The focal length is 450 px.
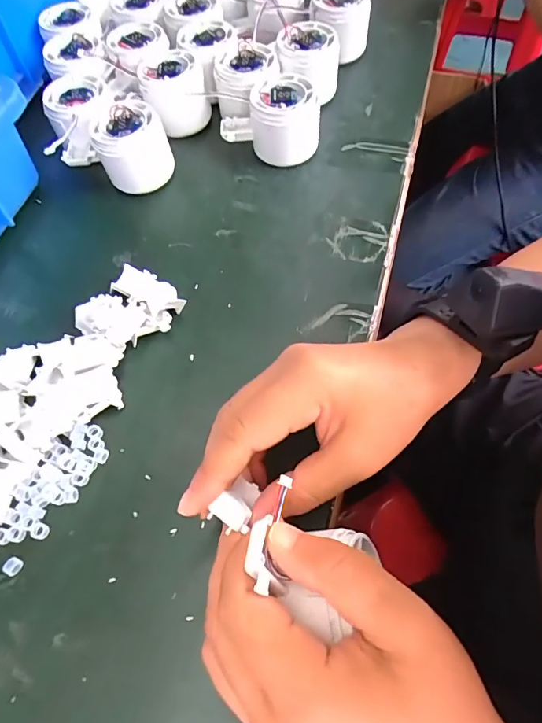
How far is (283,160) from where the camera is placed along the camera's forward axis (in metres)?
0.392

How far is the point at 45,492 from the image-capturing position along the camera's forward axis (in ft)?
0.883

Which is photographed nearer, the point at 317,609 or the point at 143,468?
the point at 317,609

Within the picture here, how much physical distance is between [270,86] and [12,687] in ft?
1.446

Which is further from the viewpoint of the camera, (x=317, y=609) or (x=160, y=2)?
(x=160, y=2)

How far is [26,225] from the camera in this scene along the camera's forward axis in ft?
1.279

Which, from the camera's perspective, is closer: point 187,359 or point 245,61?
point 187,359

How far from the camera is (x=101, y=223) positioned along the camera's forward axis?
1.256 ft

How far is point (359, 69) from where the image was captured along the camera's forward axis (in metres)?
0.466

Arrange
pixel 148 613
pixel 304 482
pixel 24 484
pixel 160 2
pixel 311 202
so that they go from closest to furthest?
pixel 304 482
pixel 148 613
pixel 24 484
pixel 311 202
pixel 160 2

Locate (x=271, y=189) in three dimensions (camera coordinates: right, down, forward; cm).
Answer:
(0.1, -14.8, 38.3)

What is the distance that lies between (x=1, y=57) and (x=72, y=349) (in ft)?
1.009

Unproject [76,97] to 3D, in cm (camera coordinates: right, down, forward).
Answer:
(-16.5, -22.5, 37.7)

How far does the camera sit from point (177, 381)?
305mm

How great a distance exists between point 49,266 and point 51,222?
1.87 inches

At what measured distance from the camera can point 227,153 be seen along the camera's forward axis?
15.43 inches

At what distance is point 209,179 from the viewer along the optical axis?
0.390 m

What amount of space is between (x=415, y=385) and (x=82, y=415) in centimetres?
20.5

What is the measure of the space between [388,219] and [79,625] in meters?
0.343

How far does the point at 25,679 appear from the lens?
22.9cm

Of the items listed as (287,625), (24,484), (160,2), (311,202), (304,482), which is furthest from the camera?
(160,2)

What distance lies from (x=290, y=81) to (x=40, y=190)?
0.238m

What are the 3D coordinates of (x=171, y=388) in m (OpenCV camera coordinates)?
(-0.068, 0.018, 0.303)
